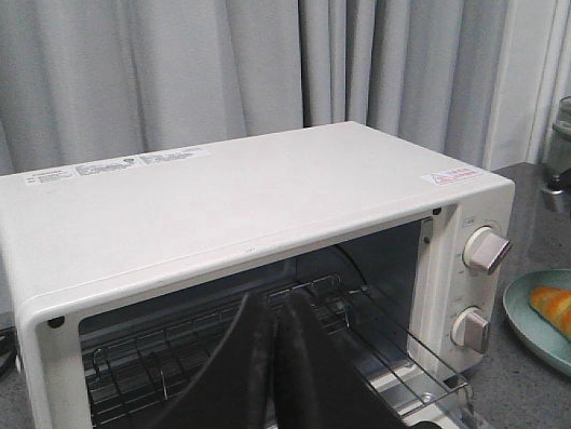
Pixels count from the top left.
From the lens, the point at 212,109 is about 651 mm away.
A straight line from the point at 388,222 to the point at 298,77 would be 407 mm long.
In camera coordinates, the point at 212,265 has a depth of 295 mm.
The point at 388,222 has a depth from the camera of 357 mm.
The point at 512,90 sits 947 mm from the camera.
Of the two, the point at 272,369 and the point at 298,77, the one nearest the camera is the point at 272,369.
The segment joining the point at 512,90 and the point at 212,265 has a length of 826 mm.
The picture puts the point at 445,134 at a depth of 904 mm.
